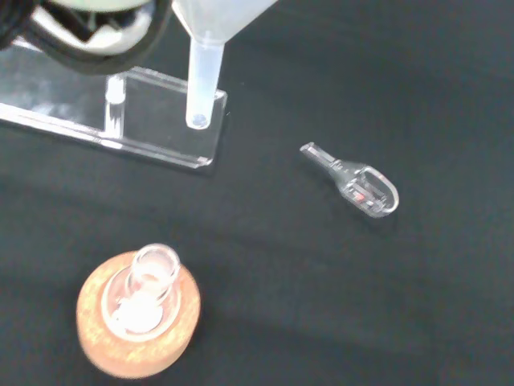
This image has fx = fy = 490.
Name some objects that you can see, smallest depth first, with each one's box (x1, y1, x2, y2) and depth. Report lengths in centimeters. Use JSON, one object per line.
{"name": "round cork stand", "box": [76, 251, 200, 379], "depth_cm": 30.5}
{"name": "clear glass flask", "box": [101, 244, 181, 342], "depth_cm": 30.8}
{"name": "clear acrylic stand", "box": [0, 39, 227, 169], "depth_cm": 46.3}
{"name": "clear glass flask", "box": [300, 142, 399, 218], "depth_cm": 46.6}

